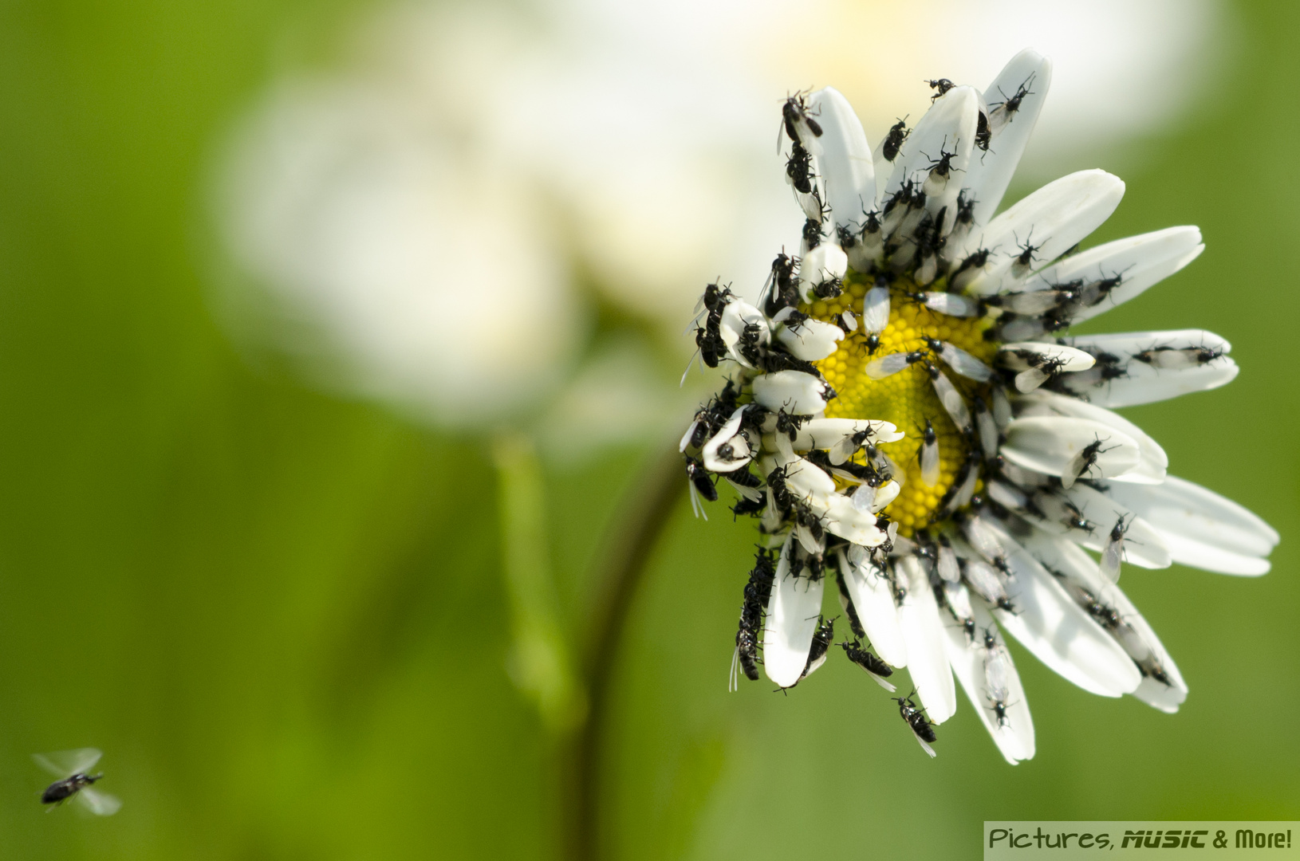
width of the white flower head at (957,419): 4 cm
